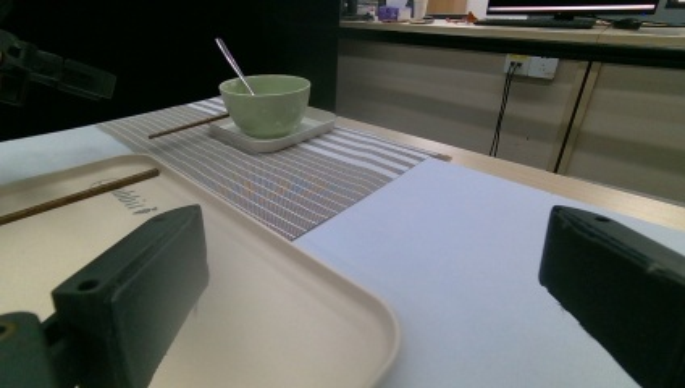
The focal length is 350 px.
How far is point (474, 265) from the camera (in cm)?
25.1
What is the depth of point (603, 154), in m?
1.24
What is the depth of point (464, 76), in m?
1.40
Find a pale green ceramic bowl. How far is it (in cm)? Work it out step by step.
Location: (267, 113)
Endpoints: (226, 106), (306, 106)
Apparent size = 306 - 226 = 80 px
Real size: about 9.9 cm
Distance from the camera = focal length * real size / apparent size = 350 * 9.9 / 80 = 43.3 cm
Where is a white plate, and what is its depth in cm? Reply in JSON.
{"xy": [317, 123], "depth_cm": 51.7}
